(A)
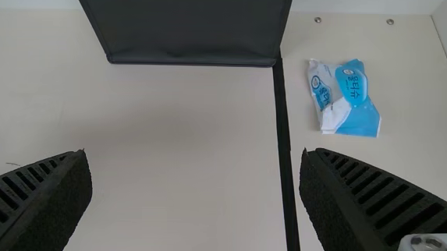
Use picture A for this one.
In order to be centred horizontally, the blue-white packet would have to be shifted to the left.
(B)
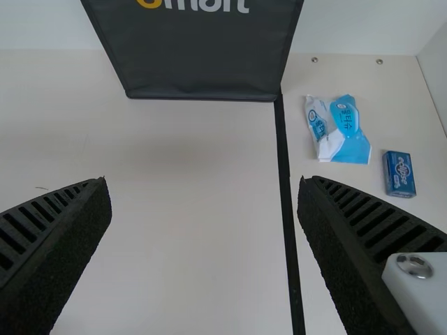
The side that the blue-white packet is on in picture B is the right.
